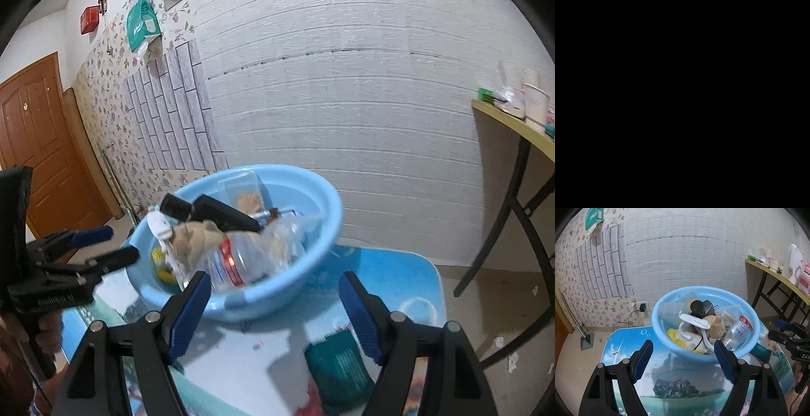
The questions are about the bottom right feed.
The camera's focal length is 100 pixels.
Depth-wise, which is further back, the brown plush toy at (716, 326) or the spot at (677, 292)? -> The spot at (677, 292).
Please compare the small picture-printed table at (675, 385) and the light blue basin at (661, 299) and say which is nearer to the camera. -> The small picture-printed table.
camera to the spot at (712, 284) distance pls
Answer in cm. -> About 70.8 cm.
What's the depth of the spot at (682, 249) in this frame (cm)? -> About 52.6 cm.
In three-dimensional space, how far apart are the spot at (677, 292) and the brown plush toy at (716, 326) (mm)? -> About 167 mm.
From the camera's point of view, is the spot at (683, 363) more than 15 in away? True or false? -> False.
